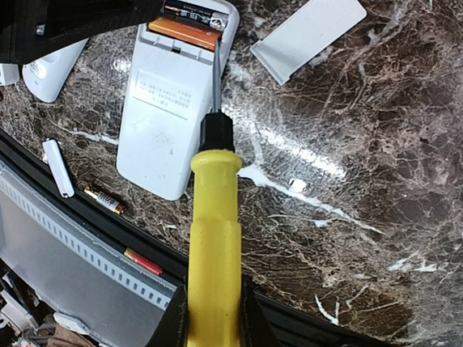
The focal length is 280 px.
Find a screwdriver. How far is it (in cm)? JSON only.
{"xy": [214, 254], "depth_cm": 8.0}
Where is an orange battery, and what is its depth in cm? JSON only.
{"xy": [203, 38], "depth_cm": 13.6}
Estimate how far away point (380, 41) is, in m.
0.116
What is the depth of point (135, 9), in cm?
12.7
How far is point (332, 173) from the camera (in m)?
0.158
